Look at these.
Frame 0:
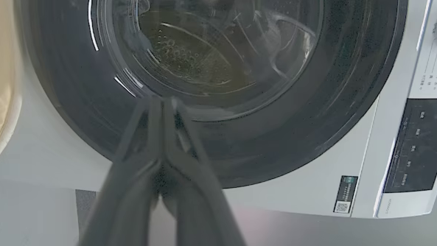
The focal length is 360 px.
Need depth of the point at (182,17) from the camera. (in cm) Around 50.8 centimetres.
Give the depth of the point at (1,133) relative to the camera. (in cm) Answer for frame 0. The point at (1,133) sits about 46.9 centimetres away.
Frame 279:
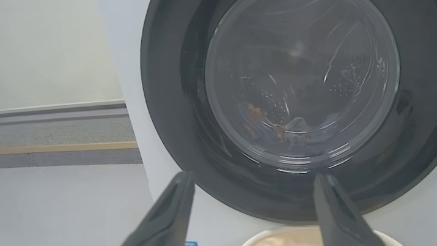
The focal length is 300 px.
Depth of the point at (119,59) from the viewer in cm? It's roughly 52.2 centimetres from the lens.
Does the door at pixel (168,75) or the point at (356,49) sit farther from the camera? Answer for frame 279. The door at pixel (168,75), by depth.
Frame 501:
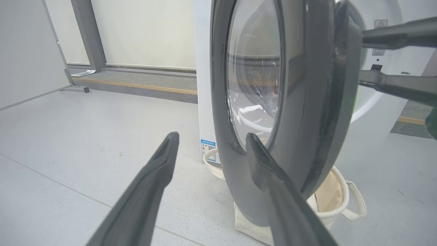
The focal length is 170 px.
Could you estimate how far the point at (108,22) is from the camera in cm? Looks like 177.0 centimetres.
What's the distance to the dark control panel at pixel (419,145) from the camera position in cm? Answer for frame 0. Approximately 57.7 centimetres.
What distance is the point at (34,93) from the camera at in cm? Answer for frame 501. 140.9 centimetres.
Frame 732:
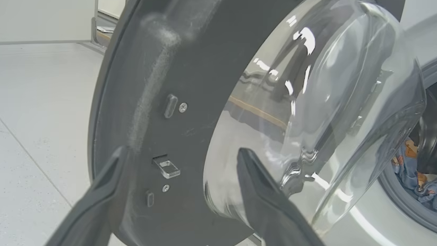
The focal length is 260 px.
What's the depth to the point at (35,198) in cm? That's 64.9 centimetres.
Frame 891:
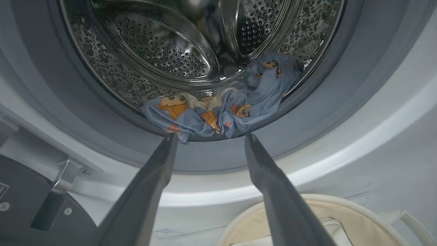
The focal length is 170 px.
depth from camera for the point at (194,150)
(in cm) Approximately 27.8 centimetres.
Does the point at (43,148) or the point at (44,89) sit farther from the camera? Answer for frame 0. The point at (43,148) lies farther out.
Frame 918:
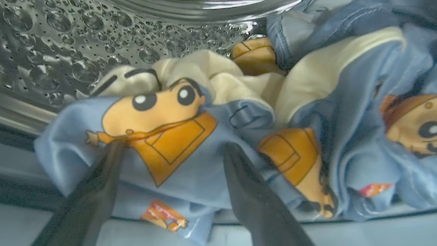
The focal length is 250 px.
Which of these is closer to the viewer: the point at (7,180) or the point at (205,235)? The point at (7,180) sits closer.
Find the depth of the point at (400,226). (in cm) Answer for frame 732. Close to 52.9 centimetres.
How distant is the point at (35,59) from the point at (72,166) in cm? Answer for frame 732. About 106.9 centimetres.
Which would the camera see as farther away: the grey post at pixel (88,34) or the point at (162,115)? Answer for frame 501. The grey post at pixel (88,34) is further.
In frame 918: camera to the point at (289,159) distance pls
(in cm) About 11.5 centimetres.
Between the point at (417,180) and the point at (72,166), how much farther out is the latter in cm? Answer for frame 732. 24.6 centimetres farther.
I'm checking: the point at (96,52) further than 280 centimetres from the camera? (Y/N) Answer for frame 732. N
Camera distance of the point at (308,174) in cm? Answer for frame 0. Depth: 58.6 centimetres.
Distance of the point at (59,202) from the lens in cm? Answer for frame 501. I'd say 60.8 centimetres.
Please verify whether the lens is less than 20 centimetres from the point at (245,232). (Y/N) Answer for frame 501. N
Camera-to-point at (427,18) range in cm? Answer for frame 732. Around 41.2 centimetres.
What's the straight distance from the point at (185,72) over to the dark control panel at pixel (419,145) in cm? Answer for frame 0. Roughly 36.2 centimetres in a straight line.
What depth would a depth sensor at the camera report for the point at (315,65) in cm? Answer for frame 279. About 46.6 centimetres from the camera.
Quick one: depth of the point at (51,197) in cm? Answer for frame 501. About 62.6 centimetres from the camera.
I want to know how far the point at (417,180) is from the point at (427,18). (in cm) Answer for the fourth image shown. I get 31.9 centimetres.
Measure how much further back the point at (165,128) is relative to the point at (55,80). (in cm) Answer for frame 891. By about 12.7 centimetres.
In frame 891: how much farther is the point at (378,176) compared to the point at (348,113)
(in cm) Roughly 10.2 centimetres.
